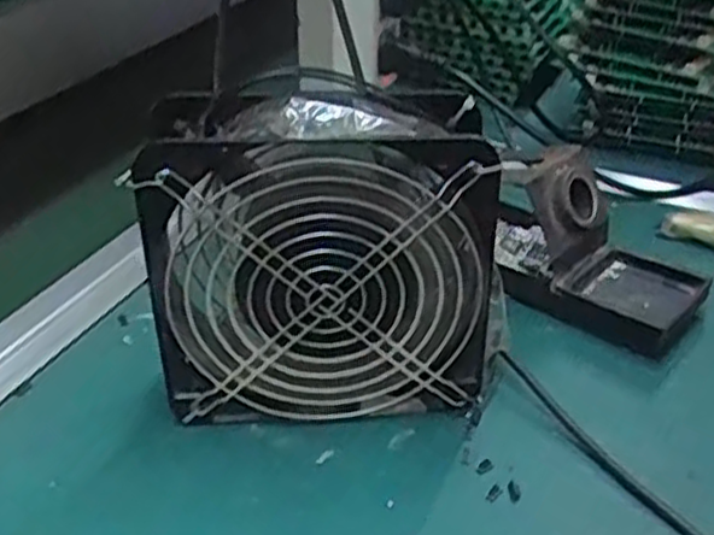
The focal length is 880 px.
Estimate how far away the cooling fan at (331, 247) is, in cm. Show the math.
Edge pixels: (117, 182), (499, 182)
Physical size: about 17.8 cm
Size in pixels = 499 - 117 = 382 px
Distance from the camera = focal length * physical size / size in pixels = 880 * 17.8 / 382 = 41.0 cm
